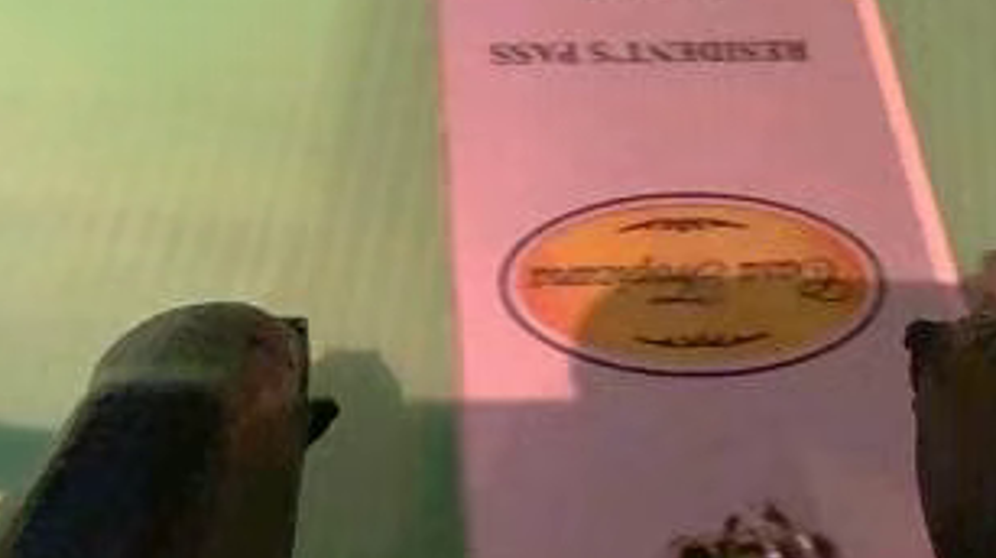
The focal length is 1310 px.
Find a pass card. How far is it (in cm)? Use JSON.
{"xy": [682, 257], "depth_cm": 12.3}
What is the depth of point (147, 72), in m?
0.134
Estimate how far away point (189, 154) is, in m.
0.130
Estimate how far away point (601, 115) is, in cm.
13.2
